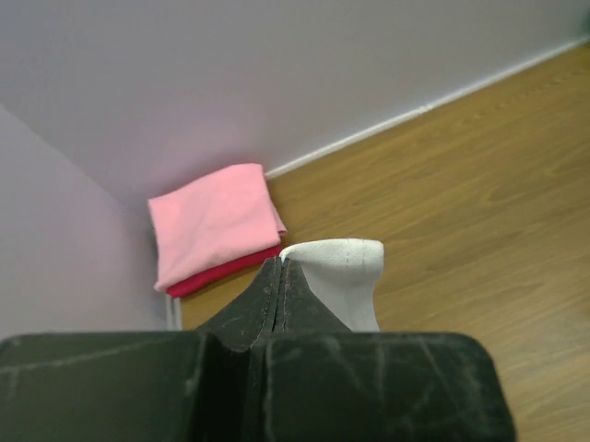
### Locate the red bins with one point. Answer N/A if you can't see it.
N/A

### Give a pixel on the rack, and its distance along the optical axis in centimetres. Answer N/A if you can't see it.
N/A

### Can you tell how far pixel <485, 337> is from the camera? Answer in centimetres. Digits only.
47.2

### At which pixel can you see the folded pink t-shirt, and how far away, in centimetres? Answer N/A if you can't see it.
<217, 221>, 60.8 cm

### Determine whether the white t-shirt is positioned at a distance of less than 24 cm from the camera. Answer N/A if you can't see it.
Yes.

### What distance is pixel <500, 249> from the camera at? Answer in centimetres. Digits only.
52.8

